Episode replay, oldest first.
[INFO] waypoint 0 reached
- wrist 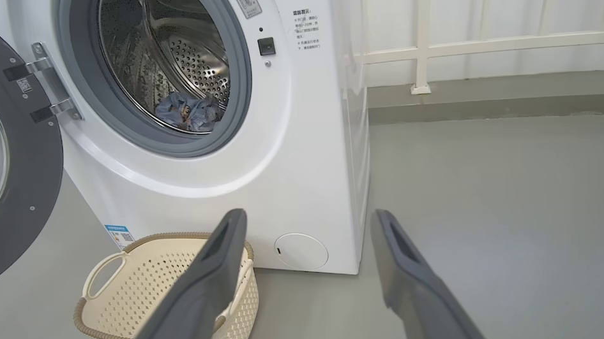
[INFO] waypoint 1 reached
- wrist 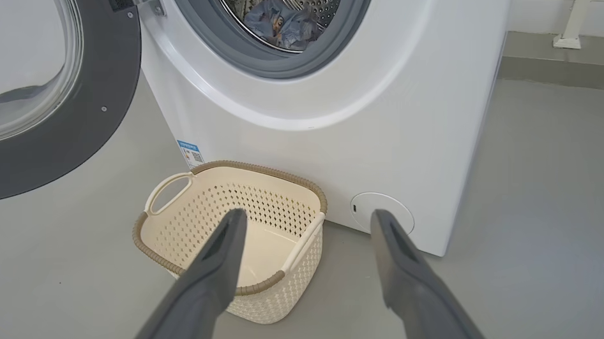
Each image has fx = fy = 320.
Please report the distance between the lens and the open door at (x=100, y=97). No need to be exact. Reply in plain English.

Looking through the camera, the open door at (x=100, y=97) is about 45 cm away.

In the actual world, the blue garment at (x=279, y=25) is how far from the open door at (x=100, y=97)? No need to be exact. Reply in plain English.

Going straight from the blue garment at (x=279, y=25) to the open door at (x=100, y=97) covers 33 cm.

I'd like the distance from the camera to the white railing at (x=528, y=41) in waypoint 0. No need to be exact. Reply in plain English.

The white railing at (x=528, y=41) in waypoint 0 appears at a camera distance of 104 cm.

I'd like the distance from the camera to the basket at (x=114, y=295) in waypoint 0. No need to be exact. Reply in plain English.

As far as I can tell, the basket at (x=114, y=295) in waypoint 0 is 56 cm from the camera.

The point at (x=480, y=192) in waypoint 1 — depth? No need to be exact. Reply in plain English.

The camera is separated from the point at (x=480, y=192) in waypoint 1 by 61 cm.

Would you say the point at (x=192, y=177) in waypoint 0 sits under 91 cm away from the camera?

yes

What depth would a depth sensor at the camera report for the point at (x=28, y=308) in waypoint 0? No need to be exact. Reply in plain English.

The point at (x=28, y=308) in waypoint 0 has a depth from the camera of 68 cm.

